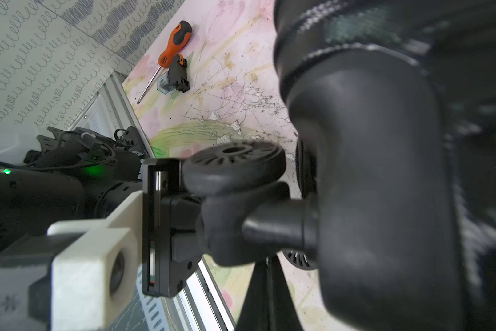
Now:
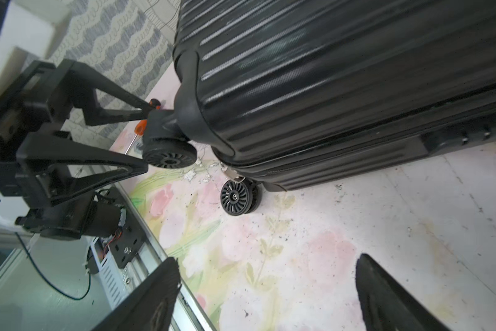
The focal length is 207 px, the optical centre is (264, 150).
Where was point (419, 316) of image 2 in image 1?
on the gripper
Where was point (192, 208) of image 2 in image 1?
hidden
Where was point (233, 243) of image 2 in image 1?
hidden
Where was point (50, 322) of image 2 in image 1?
hidden
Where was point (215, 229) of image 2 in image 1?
hidden
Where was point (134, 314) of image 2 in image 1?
on the gripper
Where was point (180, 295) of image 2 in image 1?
[203, 279]
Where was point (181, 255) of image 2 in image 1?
hidden
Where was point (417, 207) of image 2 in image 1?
out of view
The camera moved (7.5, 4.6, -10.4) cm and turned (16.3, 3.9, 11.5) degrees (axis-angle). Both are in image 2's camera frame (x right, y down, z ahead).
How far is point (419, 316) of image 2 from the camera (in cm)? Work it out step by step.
In image 1: it moves with the camera, so can't triangulate
Depth: about 6.2 cm
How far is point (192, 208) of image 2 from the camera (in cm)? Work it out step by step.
In image 1: hidden, so can't triangulate
Depth: about 39.4 cm
